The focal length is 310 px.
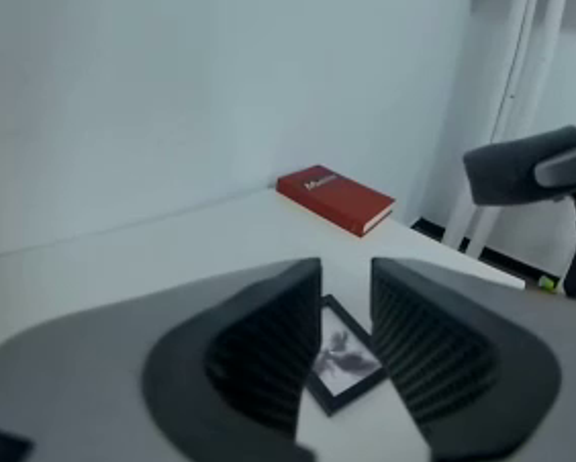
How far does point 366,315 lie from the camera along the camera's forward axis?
0.483 m

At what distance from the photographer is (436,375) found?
0.085 metres

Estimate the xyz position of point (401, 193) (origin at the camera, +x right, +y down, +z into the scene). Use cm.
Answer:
(58.1, -17.3, 153.2)

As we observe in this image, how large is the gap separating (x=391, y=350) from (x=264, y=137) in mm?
637

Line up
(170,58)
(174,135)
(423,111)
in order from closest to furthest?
(170,58) → (174,135) → (423,111)

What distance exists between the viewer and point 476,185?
0.877 feet

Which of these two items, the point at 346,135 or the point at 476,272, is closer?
the point at 476,272

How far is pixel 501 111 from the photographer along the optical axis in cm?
128.6

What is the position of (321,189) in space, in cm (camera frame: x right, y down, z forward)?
(8.0, -9.8, 74.1)

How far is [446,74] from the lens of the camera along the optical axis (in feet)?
4.401

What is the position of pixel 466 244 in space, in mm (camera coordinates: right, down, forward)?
(1143, 150, 1871)

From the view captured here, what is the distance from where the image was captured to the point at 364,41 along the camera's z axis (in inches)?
29.64

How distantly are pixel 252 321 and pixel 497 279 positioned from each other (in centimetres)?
64.0

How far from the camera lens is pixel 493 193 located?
0.262 metres

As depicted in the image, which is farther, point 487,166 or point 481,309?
point 487,166

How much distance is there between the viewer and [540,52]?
101.9 centimetres

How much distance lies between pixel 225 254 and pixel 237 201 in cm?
17.7

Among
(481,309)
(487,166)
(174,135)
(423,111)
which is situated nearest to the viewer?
(481,309)

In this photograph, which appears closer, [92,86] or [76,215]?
[92,86]

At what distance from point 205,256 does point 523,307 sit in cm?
51.3

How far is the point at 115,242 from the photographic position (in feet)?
1.714

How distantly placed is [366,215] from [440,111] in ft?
4.020

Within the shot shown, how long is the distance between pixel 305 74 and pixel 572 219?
71.85 inches
